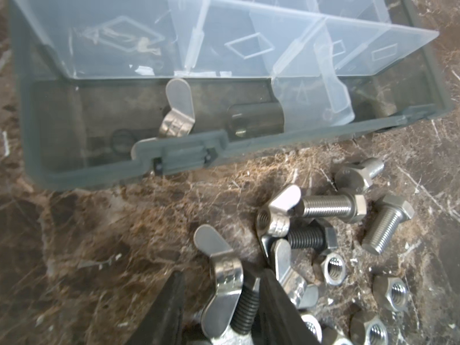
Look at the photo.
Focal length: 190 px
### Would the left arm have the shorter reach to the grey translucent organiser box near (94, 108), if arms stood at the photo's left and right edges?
yes

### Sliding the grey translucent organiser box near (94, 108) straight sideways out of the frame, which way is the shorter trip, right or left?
left

